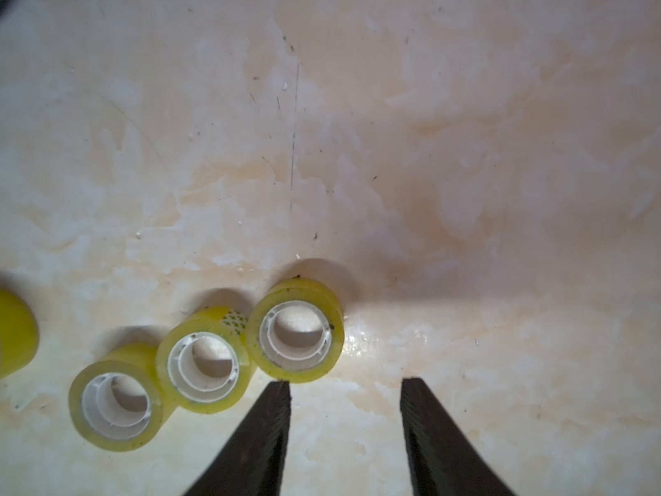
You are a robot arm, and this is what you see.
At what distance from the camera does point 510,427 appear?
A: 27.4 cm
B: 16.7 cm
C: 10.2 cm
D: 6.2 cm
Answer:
B
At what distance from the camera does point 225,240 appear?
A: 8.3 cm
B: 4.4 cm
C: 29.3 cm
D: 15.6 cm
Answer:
D
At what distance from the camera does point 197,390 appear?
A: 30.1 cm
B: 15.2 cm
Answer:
B
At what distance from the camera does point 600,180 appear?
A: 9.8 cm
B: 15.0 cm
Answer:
B
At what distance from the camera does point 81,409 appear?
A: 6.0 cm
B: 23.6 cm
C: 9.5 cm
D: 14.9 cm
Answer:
D
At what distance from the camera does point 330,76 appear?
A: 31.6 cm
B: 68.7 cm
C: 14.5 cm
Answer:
C
